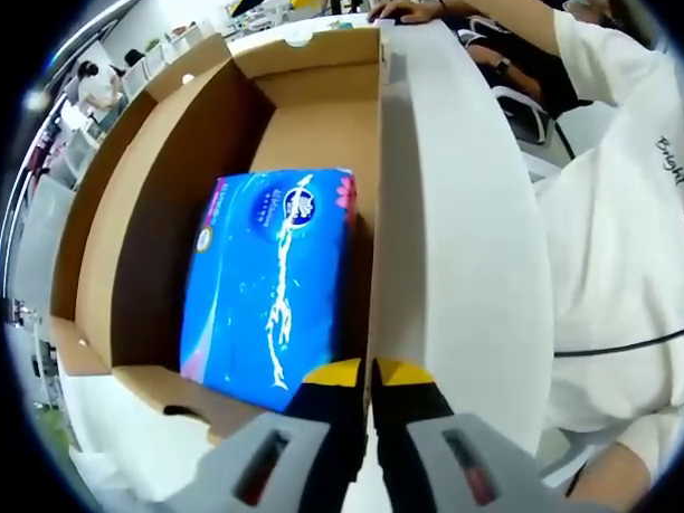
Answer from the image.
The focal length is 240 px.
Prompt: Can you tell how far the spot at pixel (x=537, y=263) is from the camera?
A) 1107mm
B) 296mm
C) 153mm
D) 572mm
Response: C

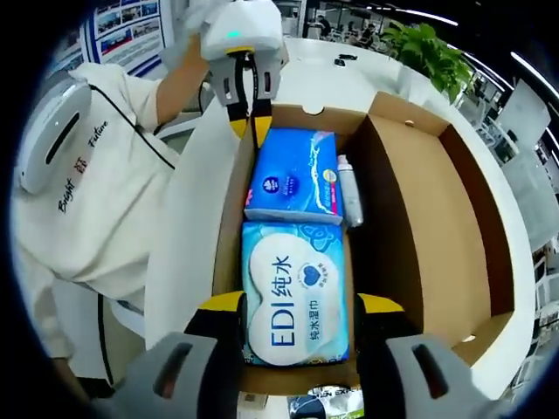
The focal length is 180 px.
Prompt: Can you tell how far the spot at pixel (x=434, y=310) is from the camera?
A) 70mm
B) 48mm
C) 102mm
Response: C

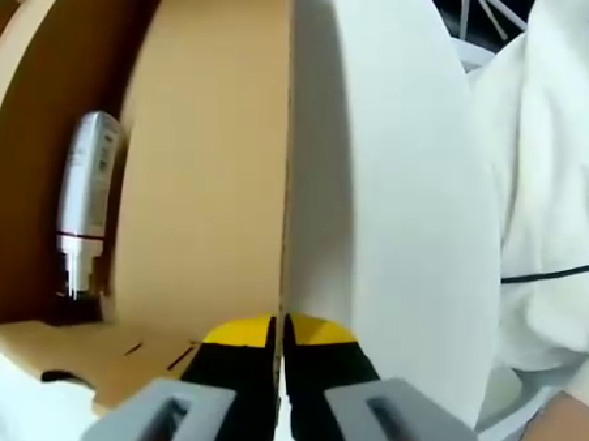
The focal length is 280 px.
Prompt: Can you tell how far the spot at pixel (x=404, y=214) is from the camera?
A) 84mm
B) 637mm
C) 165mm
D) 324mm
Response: C

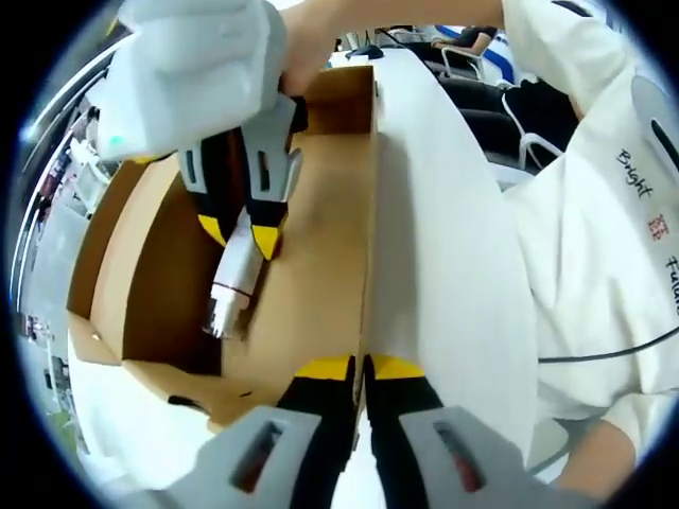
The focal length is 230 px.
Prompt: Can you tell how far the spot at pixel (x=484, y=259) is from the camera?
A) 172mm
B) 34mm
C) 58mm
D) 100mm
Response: A

